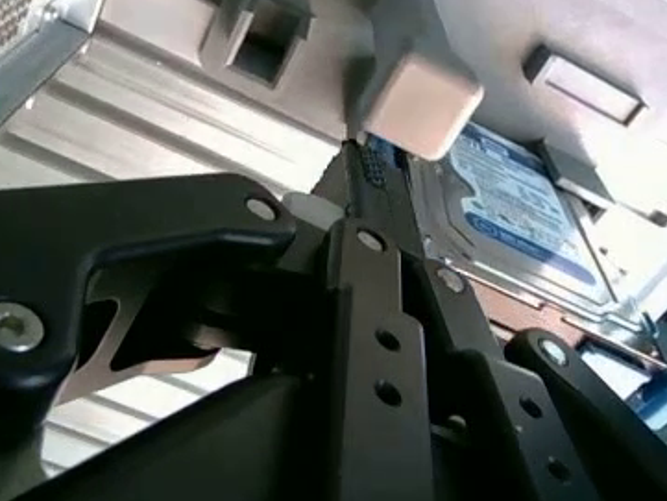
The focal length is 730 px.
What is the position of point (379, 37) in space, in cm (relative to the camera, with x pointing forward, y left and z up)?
(29.3, -1.9, 8.5)

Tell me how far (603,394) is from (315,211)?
57 mm

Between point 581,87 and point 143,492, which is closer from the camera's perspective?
point 143,492

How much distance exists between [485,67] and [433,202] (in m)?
0.120

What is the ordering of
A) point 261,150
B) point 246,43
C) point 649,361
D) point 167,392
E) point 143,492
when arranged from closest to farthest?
point 143,492 → point 649,361 → point 246,43 → point 261,150 → point 167,392

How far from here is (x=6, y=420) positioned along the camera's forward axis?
0.070 metres

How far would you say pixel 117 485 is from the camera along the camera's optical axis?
66 mm

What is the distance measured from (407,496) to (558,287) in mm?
201

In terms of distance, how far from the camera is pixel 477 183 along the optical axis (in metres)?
0.298

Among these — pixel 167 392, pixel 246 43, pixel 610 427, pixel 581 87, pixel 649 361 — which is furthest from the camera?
pixel 167 392

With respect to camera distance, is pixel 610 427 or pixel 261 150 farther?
pixel 261 150

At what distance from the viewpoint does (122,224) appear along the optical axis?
0.095 m

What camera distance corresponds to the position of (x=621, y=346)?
0.251 metres

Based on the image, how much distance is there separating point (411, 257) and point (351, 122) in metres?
0.237

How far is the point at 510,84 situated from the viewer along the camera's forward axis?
1.169ft

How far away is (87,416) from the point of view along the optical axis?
0.491m

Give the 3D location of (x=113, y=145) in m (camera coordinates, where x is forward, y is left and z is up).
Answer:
(0.383, 0.116, 0.056)

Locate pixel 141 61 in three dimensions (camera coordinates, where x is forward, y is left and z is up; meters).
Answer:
(0.358, 0.095, 0.094)

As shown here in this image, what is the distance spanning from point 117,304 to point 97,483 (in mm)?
33

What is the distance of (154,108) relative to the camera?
0.372m

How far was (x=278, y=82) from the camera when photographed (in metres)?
0.318

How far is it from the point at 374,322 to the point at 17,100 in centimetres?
22.1

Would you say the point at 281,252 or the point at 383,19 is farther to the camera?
the point at 383,19
